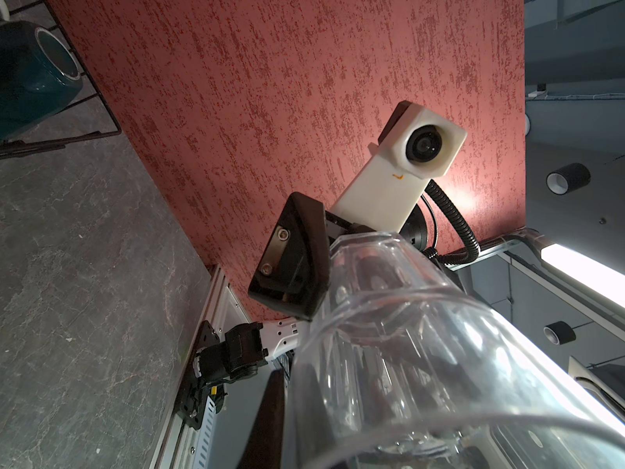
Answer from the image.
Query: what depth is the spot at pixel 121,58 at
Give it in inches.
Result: 21.7 inches
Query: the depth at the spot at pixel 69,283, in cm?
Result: 32.1 centimetres
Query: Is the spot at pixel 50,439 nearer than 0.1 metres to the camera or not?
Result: No
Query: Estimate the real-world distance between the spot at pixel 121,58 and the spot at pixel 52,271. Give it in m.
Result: 0.489 metres
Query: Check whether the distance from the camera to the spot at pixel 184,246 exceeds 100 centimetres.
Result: No
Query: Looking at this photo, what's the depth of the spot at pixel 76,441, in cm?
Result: 27.1 centimetres
